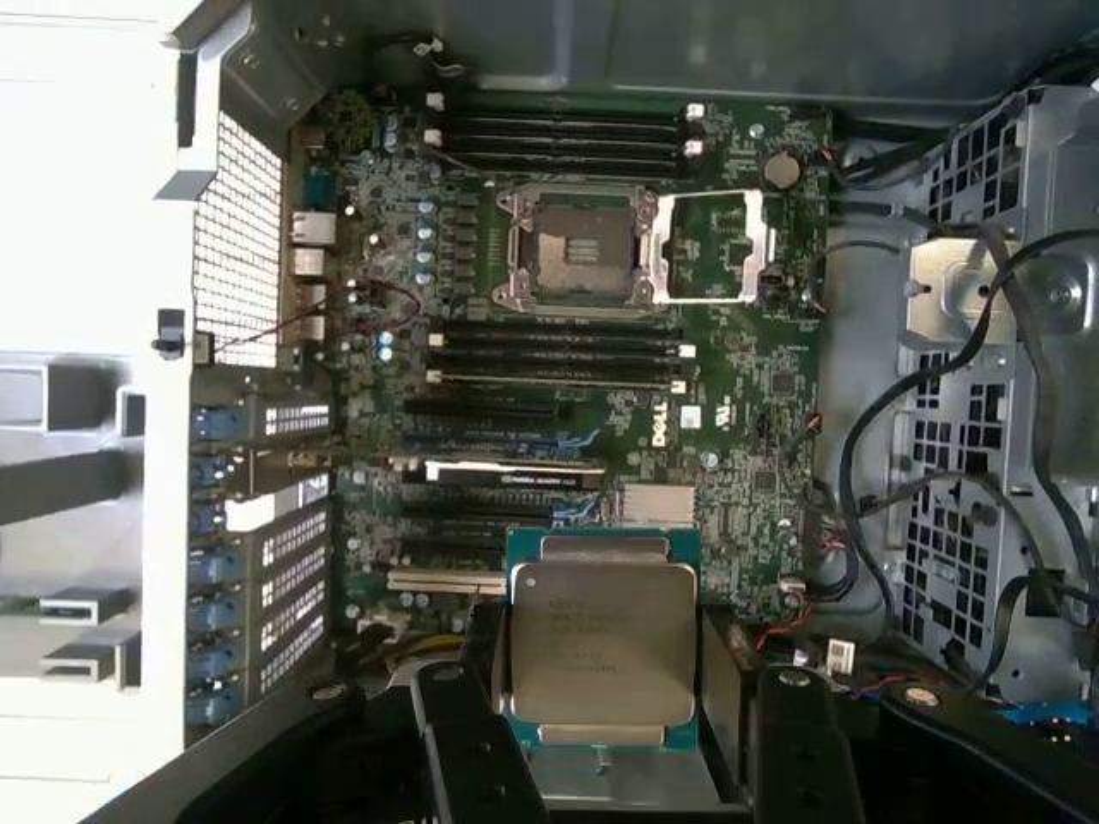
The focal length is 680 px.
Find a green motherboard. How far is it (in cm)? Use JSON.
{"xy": [574, 299], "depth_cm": 40.0}
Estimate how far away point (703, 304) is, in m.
0.402
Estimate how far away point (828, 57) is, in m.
0.348
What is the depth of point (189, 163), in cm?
26.3
